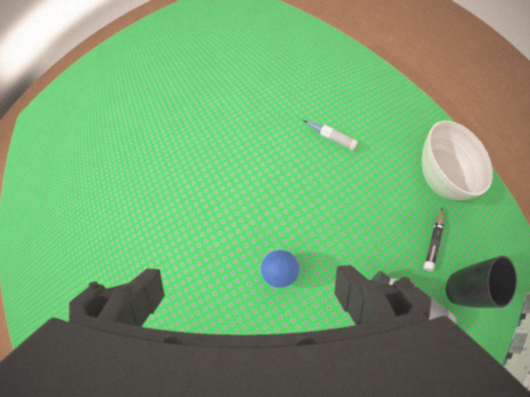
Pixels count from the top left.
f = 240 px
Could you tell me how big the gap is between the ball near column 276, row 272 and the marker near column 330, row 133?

16.9 cm

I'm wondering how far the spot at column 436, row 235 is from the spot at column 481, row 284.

9.8 cm

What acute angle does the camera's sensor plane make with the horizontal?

23°

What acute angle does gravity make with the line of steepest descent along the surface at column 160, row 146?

90°

